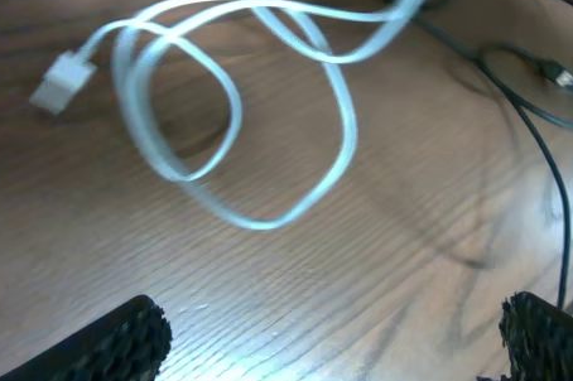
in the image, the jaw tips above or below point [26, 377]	Above
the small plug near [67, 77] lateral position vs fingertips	Left: 12.2 cm
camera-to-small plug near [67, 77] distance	18.6 cm
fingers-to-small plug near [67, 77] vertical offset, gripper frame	Up: 2.9 cm
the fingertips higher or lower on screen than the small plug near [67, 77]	Lower
